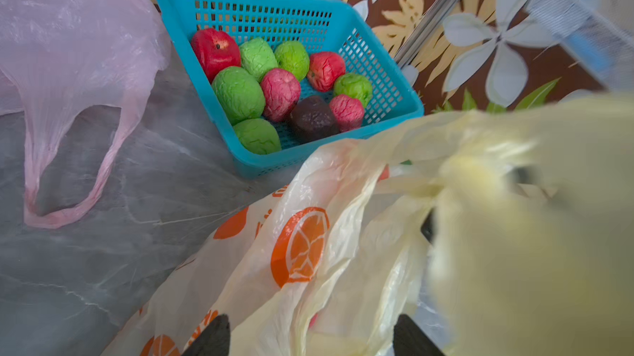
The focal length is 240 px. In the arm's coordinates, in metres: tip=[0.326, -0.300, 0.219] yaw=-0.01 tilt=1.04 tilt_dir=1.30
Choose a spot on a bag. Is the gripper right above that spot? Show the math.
Bag: at (75, 42)
Going straight down, the gripper lands at: (232, 335)
Gap right in the image ~ -0.198 m
Gap up in the image ~ 0.232 m
Image right, in the arm's axes = (cos(yaw), sin(yaw)) = (cos(-0.01), sin(-0.01)) = (1.000, -0.010)
Image up, in the arm's axes = (-sin(yaw), cos(yaw)) = (0.010, 1.000)
Move = gap right * image right + gap up * image up = -0.198 * (1.000, -0.010) + 0.232 * (0.010, 1.000) = (-0.196, 0.234) m
New position = tip + move = (0.326, -0.300) + (-0.196, 0.234) = (0.130, -0.066) m
Distance to move = sqrt((-0.196)**2 + 0.234**2) = 0.305 m
Lined up (within 0.02 m)? 0.305 >= 0.02, so no
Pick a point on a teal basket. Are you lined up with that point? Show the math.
Teal basket: at (277, 16)
Going straight down, the gripper lands at: (232, 335)
Gap right in the image ~ -0.008 m (measured in the arm's xy plane; from this camera angle, the point appears right of the landing spot)
Gap up in the image ~ 0.430 m
Image right, in the arm's axes = (cos(yaw), sin(yaw)) = (cos(-0.01), sin(-0.01)) = (1.000, -0.010)
Image up, in the arm's axes = (-sin(yaw), cos(yaw)) = (0.010, 1.000)
Move = gap right * image right + gap up * image up = -0.008 * (1.000, -0.010) + 0.430 * (0.010, 1.000) = (-0.004, 0.430) m
New position = tip + move = (0.326, -0.300) + (-0.004, 0.430) = (0.322, 0.130) m
Distance to move = sqrt((-0.004)**2 + 0.430**2) = 0.430 m
Lined up (within 0.02 m)? 0.430 >= 0.02, so no
